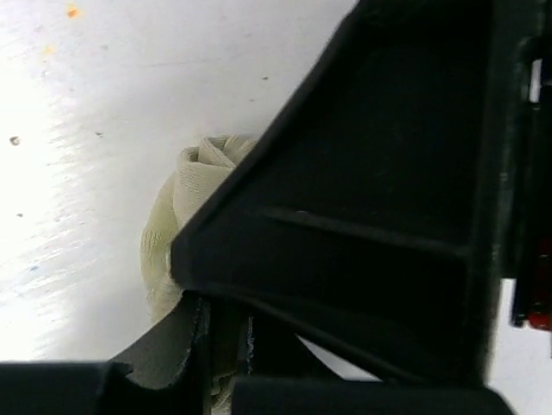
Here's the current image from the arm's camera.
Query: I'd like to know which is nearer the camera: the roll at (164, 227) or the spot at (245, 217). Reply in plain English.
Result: Should be the spot at (245, 217).
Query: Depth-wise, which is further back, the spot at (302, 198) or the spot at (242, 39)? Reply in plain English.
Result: Probably the spot at (242, 39).
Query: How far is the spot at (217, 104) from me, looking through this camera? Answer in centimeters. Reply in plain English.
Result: The depth is 15.8 cm.
